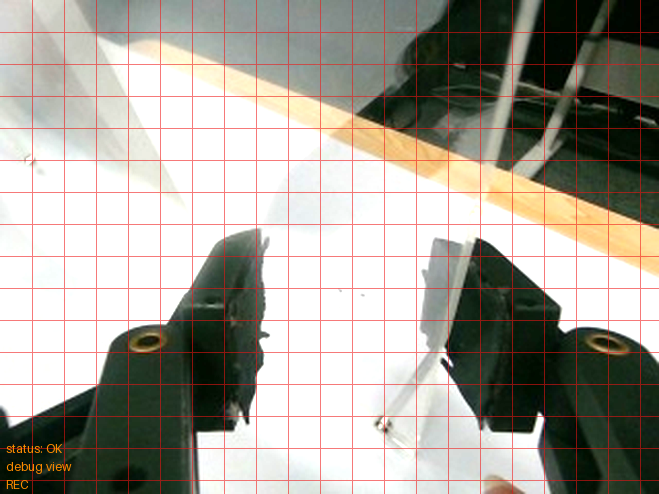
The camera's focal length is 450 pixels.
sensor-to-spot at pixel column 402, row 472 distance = 19.0 centimetres
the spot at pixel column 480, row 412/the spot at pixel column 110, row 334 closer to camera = The spot at pixel column 480, row 412
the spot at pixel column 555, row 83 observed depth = 185.9 centimetres
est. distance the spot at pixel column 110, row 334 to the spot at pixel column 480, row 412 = 20.5 centimetres
